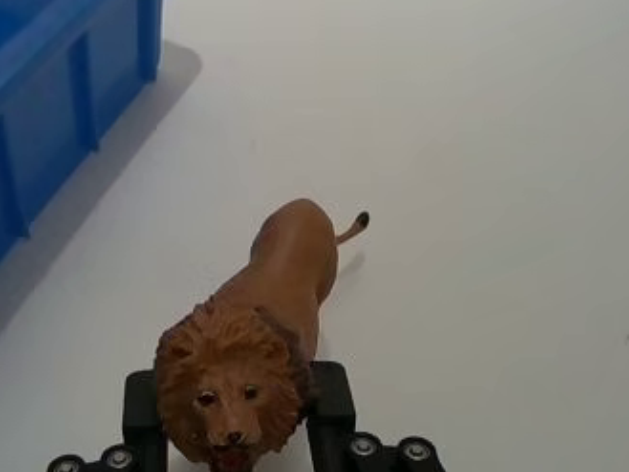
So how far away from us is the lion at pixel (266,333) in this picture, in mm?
156 mm.
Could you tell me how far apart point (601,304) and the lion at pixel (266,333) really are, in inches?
6.0 in.
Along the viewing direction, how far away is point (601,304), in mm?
266 mm.
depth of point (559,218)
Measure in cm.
29.0 cm.
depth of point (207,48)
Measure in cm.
32.4 cm.
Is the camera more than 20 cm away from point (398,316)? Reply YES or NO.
YES.
